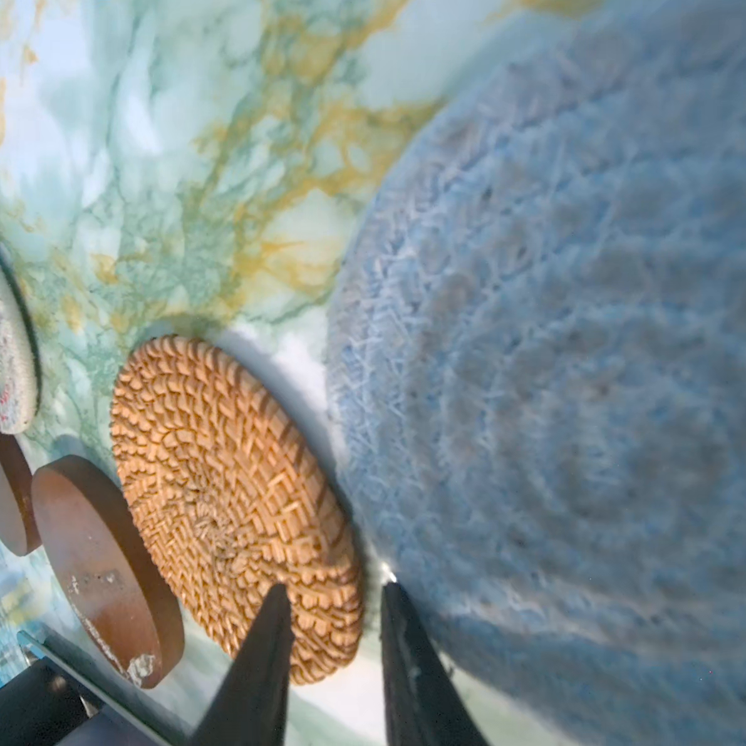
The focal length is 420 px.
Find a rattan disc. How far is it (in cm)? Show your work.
Position in the image: (240, 520)
Endpoints: (142, 345), (326, 675)
Span in pixels = √((326 - 142)² + (675 - 345)²) = 378 px
Real span ≈ 10.2 cm
Depth = focal length × real span / span in pixels = 420 × 10.2 / 378 = 11.3 cm
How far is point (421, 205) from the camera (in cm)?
6.5
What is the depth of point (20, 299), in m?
0.18
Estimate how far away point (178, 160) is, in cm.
10.1
